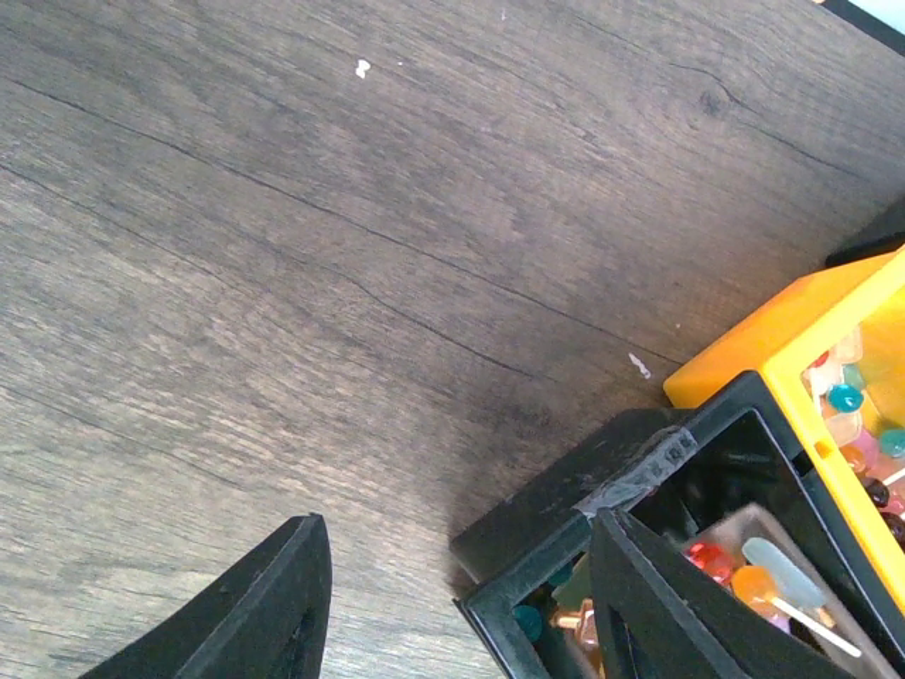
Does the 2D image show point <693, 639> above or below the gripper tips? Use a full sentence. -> In the 2D image, point <693, 639> is below the gripper tips.
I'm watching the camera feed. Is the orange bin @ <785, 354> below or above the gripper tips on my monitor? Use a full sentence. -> The orange bin @ <785, 354> appears above the gripper tips in the photo.
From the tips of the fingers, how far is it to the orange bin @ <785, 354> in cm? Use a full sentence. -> The gap from the gripper tips to the orange bin @ <785, 354> is around 14.4 cm.
